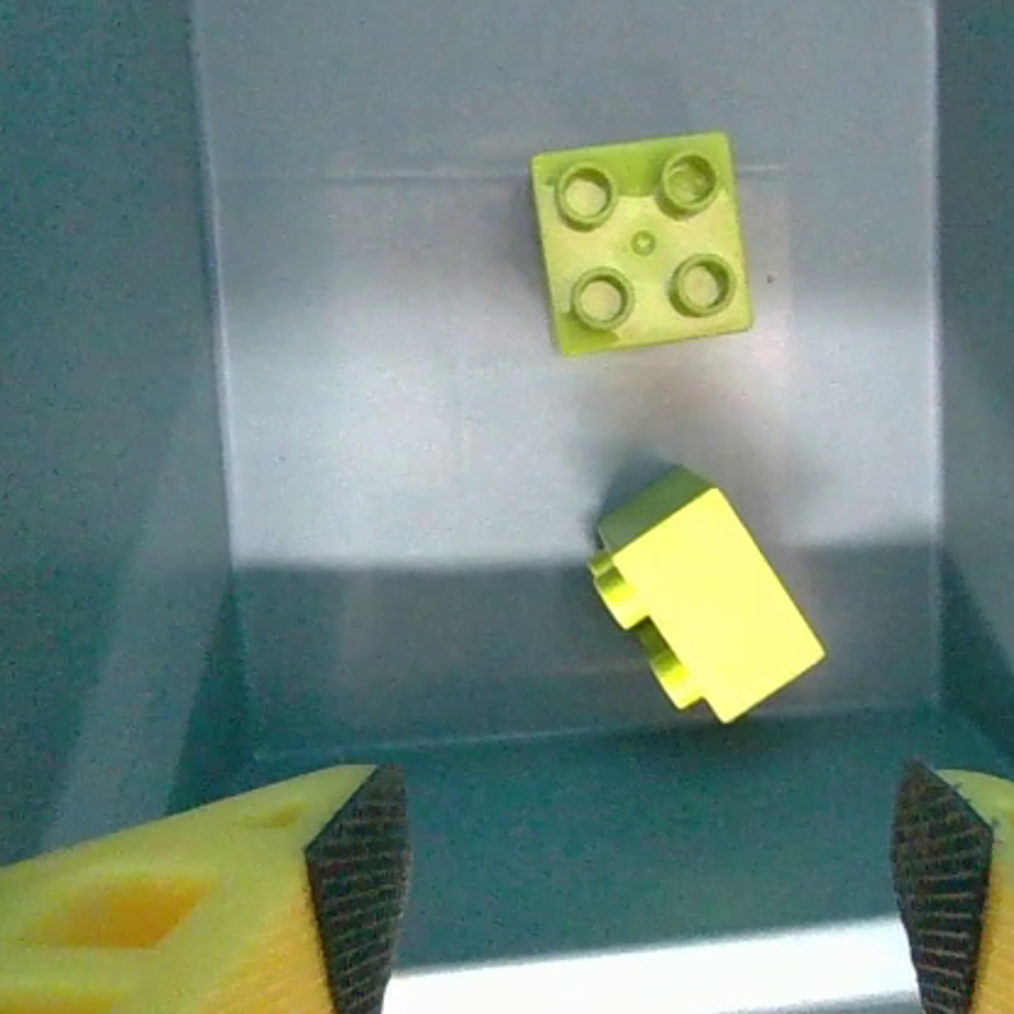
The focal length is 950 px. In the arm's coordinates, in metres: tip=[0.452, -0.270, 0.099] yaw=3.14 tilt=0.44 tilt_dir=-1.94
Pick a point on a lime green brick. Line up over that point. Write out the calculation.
Lime green brick: pixel (636, 218)
Where the gripper would land: (583, 628)
Error right in the picture ≈ 0.008 m
Error up in the picture ≈ 0.069 m
Picture right, in the arm's axes = (cos(yaw), sin(yaw)) = (cos(3.14), sin(3.14)) = (-1.000, 0.002)
Picture up, in the arm's axes = (-sin(yaw), cos(yaw)) = (-0.002, -1.000)
Move = error right × picture right + error up × picture up = 0.008 × (-1.000, 0.002) + 0.069 × (-0.002, -1.000) = (-0.008, -0.069) m
Goal = tip + move = (0.452, -0.270) + (-0.008, -0.069) = (0.444, -0.339) m
Length of the move = √((-0.008)² + (-0.069)²) = 0.069 m
Lined up already (within 0.02 m)? 0.069 ≥ 0.02, so no
